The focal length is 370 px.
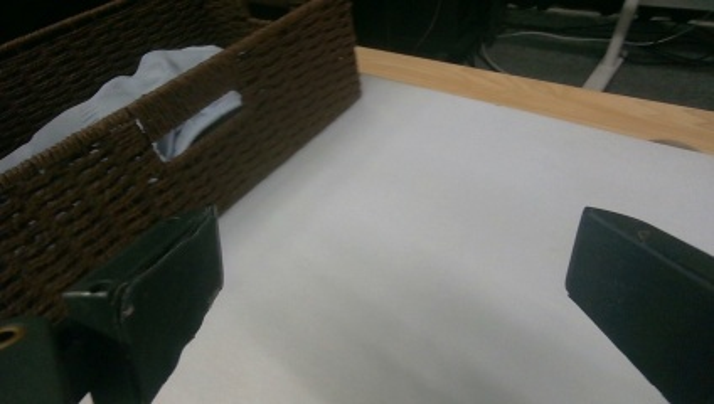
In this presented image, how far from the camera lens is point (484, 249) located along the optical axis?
10.23 inches

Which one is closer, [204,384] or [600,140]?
[204,384]

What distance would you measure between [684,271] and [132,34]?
53.7cm

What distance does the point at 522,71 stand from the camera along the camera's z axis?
60.63 inches

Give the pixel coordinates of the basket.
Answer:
(167, 160)

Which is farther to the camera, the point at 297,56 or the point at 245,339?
the point at 297,56

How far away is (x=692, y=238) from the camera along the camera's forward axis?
241mm

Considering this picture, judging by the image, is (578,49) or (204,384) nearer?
(204,384)

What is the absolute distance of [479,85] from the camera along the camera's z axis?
43.5 centimetres

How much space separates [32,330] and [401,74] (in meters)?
0.472

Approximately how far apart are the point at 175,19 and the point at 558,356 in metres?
0.541

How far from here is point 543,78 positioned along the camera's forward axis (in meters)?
1.479

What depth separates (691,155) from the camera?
28.9cm

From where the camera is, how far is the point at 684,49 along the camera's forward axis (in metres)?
1.437

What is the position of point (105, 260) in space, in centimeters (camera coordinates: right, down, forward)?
(-17.3, 3.9, 25.1)

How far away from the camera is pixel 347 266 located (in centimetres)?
26.7

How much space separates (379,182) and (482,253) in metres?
0.107

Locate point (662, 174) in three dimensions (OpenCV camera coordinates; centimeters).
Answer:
(23.8, -2.2, 28.1)
